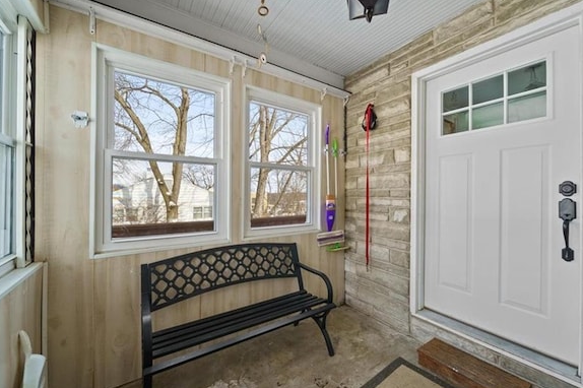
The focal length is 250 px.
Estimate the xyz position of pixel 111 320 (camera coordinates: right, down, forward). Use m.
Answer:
(-1.16, 0.82, 1.63)

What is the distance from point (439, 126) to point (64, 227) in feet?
9.13

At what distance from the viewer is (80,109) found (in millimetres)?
1541

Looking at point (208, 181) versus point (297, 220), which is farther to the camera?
point (297, 220)

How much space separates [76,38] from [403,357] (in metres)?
3.13

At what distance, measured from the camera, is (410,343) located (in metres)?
2.09

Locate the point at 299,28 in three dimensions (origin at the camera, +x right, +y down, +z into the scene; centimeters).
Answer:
(6, -138, 208)

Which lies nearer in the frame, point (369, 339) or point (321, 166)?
point (369, 339)

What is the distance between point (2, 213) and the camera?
1.26 m

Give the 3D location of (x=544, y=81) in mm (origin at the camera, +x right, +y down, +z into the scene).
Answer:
(1608, -711, 1572)

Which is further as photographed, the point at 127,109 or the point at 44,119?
the point at 127,109

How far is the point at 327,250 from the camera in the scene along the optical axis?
8.90 ft

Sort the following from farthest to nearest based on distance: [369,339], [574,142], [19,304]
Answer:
[369,339], [574,142], [19,304]

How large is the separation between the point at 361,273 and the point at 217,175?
1.79 m

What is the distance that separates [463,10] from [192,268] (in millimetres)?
2805

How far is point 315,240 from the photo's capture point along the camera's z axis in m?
2.61

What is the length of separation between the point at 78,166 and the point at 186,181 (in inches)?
25.4

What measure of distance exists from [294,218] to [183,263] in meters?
1.13

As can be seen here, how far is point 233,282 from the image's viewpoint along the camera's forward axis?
6.68 ft

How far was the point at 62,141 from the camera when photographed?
149cm

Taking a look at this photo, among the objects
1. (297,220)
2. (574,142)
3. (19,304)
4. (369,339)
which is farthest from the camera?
(297,220)

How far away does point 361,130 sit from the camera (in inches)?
106

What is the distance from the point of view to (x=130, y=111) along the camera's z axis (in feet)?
5.79
